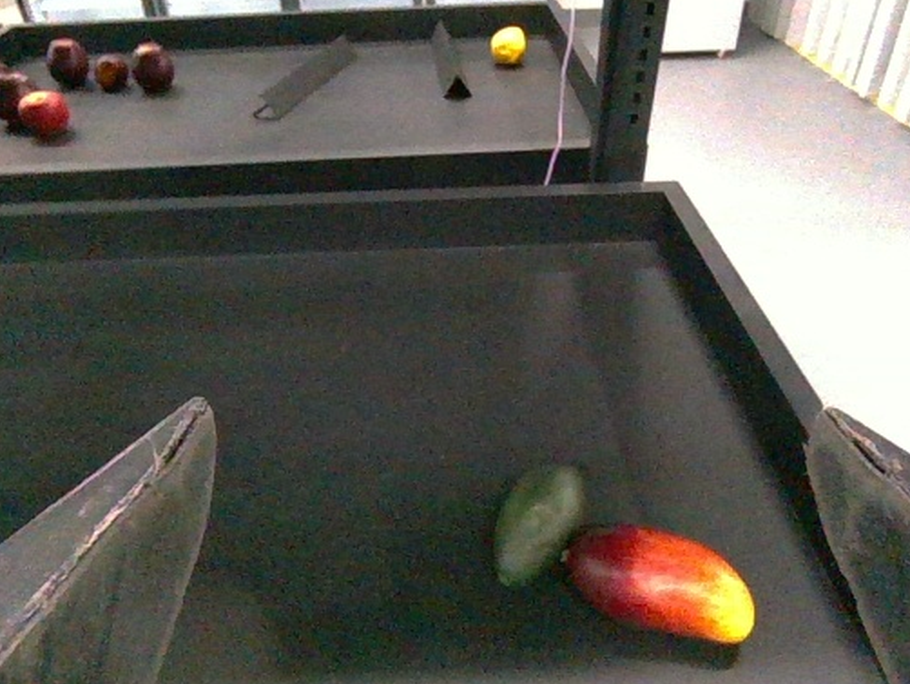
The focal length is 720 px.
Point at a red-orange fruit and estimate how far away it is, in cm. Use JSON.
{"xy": [662, 583], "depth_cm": 45.5}
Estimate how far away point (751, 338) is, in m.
0.64
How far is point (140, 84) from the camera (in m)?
1.32
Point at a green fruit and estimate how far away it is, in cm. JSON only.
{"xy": [537, 523], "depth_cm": 49.5}
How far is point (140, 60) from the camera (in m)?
1.30
